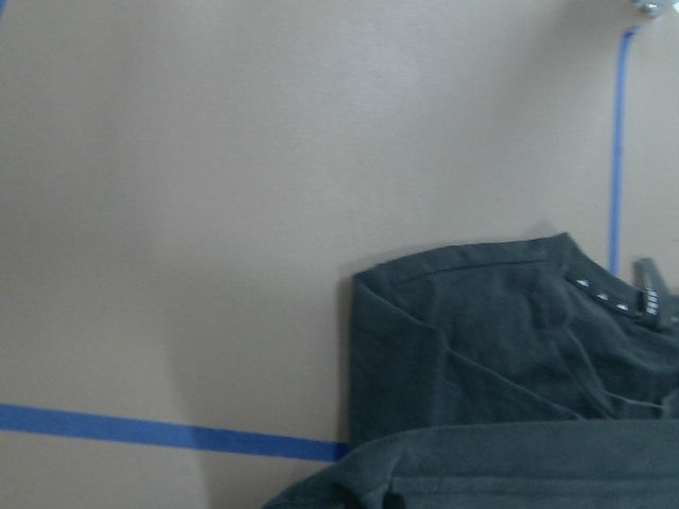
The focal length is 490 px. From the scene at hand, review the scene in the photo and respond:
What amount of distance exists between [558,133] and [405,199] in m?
0.143

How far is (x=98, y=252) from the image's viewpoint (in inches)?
8.61

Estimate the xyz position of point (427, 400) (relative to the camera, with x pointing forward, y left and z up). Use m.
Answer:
(0.273, -0.048, -0.079)

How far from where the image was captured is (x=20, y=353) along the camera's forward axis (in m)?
0.202

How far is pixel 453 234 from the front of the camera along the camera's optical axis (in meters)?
0.302

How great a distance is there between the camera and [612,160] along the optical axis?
1.224ft

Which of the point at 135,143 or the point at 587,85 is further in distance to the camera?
the point at 587,85

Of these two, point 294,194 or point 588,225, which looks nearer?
point 294,194

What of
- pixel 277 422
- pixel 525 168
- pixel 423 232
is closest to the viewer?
pixel 277 422

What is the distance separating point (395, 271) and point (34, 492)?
192 mm

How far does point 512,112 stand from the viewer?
336mm

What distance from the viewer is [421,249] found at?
11.45 inches

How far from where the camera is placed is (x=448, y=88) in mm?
314

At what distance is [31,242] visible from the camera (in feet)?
0.684

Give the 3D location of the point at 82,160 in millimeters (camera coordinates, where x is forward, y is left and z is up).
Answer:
(221, 115, 43)

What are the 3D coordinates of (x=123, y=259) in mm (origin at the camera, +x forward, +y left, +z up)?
(223, 98, -1)

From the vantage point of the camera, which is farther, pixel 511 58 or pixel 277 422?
pixel 511 58

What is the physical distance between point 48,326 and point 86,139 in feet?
0.276

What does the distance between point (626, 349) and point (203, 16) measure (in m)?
0.344

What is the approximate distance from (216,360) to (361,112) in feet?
0.520

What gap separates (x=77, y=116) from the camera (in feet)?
0.729

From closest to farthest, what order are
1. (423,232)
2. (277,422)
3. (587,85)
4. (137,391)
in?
(137,391) → (277,422) → (423,232) → (587,85)

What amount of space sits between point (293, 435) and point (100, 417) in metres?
0.088
